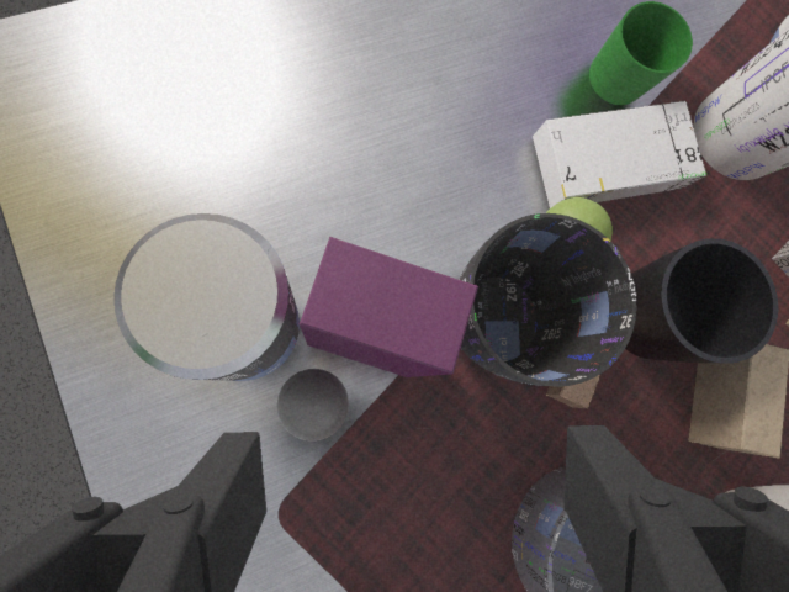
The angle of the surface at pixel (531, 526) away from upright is 1°.
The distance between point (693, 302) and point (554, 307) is 4.0 in.
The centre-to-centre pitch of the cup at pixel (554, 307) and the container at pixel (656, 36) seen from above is 7.8 in.
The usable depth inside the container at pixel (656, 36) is 1.7 in.
